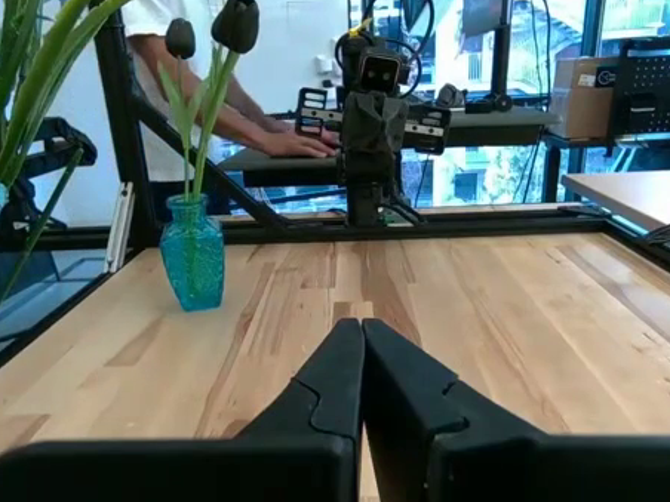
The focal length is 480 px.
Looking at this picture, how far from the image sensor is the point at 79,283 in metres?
0.656

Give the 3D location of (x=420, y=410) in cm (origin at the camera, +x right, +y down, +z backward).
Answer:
(1.2, 2.2, -6.5)

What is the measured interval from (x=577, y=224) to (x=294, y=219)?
45.2cm

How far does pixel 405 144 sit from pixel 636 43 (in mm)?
2112

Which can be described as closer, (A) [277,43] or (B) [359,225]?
(B) [359,225]

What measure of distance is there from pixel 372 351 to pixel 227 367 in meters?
0.376

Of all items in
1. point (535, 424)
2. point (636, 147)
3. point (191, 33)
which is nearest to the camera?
point (535, 424)

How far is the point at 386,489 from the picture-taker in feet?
0.272

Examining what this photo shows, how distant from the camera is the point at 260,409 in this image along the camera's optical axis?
379 mm

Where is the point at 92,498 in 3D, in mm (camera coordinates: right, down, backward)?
(-18, 18, -35)

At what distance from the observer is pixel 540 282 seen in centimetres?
58.6

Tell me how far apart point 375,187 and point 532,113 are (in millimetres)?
631

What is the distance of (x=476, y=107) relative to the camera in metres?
1.187

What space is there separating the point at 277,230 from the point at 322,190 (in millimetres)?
399

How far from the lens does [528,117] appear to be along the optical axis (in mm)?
1120

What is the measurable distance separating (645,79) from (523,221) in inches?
74.30

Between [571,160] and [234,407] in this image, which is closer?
[234,407]

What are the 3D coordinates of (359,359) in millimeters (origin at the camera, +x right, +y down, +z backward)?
(4, 18, -81)

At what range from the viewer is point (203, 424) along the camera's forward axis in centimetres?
36.4

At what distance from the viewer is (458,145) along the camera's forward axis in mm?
1092

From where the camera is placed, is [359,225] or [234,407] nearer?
[234,407]

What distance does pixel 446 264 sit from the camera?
2.156 ft

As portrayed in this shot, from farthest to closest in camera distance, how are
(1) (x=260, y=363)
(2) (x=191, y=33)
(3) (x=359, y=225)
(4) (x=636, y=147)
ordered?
(4) (x=636, y=147) > (3) (x=359, y=225) > (2) (x=191, y=33) > (1) (x=260, y=363)
